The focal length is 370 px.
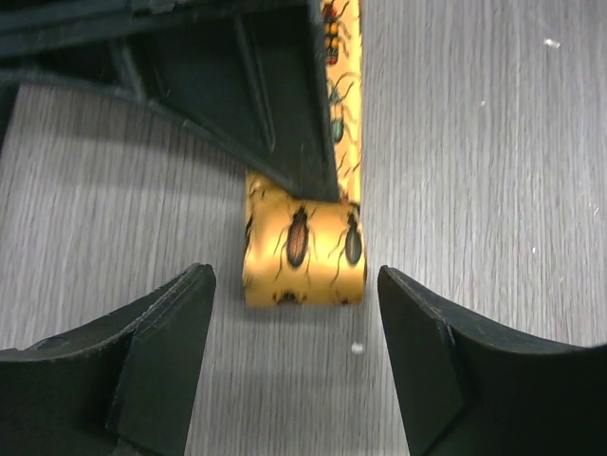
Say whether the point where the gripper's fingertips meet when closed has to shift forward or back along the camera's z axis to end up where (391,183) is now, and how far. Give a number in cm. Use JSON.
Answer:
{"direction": "forward", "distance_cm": 2.5}

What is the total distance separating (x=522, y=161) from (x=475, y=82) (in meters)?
0.05

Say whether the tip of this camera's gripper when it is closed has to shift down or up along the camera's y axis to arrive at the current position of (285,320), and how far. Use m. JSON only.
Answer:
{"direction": "down", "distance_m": 0.021}

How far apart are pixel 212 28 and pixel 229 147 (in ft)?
0.13

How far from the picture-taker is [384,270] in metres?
0.14

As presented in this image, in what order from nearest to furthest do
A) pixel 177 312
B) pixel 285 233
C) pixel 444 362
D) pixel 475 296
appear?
pixel 444 362 → pixel 177 312 → pixel 285 233 → pixel 475 296

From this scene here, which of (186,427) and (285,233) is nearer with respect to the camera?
(186,427)

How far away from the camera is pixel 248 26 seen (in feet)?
0.36

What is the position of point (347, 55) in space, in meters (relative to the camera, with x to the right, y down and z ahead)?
(0.019, -0.076, 0.161)

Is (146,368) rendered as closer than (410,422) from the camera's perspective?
Yes

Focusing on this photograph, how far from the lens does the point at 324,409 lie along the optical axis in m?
0.16

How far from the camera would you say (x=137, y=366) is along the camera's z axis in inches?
3.13

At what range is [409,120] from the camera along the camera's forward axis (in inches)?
7.07

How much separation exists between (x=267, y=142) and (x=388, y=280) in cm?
6.5

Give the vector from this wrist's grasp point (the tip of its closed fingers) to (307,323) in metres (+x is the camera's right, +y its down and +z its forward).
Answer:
(0.005, 0.022, 0.012)

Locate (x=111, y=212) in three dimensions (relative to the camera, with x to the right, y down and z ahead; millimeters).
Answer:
(-84, -8, 162)

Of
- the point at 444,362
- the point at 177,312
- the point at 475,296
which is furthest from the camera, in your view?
the point at 475,296

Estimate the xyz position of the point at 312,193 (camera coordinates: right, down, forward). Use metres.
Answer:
(0.003, -0.014, 0.144)

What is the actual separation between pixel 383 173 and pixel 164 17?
11.0cm

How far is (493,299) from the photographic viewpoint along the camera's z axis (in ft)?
0.56

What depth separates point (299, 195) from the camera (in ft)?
0.47

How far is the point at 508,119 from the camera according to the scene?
0.18 m

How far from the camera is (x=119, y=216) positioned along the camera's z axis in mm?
162

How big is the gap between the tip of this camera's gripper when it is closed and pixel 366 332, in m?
0.04

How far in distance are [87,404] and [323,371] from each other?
4.42 inches

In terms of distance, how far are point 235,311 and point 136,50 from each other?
10.3cm

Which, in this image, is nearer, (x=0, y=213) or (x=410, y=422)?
(x=410, y=422)
